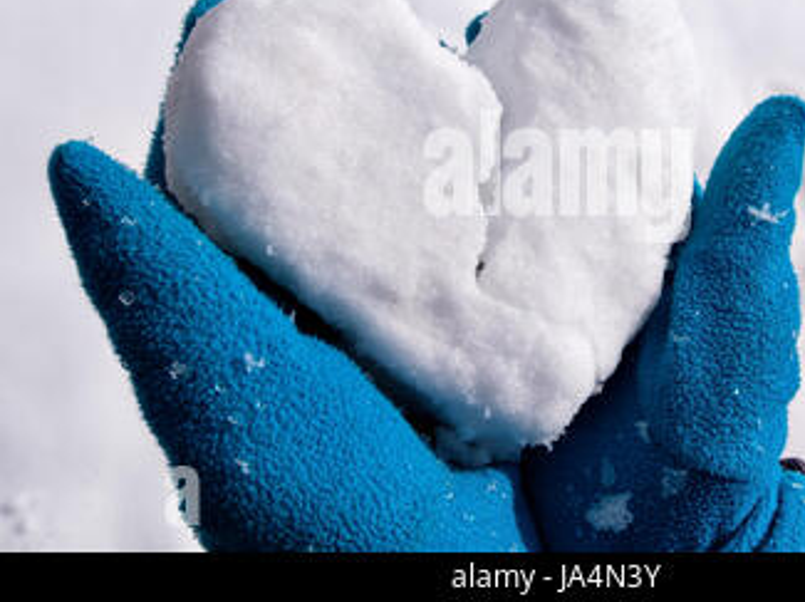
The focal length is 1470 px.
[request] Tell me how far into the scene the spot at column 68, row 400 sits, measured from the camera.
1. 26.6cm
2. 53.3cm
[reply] 2
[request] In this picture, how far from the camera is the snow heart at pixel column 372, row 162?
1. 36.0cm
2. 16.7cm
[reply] 1
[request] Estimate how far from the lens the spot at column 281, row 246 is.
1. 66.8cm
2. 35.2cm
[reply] 2
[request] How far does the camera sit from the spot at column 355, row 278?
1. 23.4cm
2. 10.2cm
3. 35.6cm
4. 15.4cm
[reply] 3
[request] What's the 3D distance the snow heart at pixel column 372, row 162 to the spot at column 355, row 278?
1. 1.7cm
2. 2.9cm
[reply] 2
